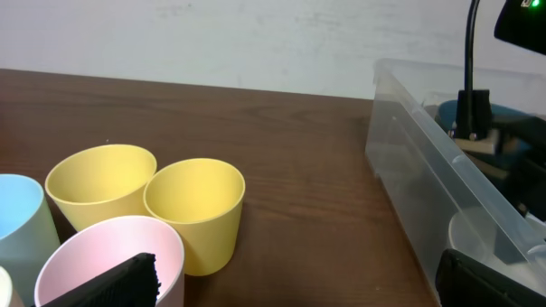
- lateral correction for the yellow cup at (195, 190): left by 8.9 centimetres
- the yellow cup at (195, 190) forward distance from tips along the tool axis: 16.4 centimetres
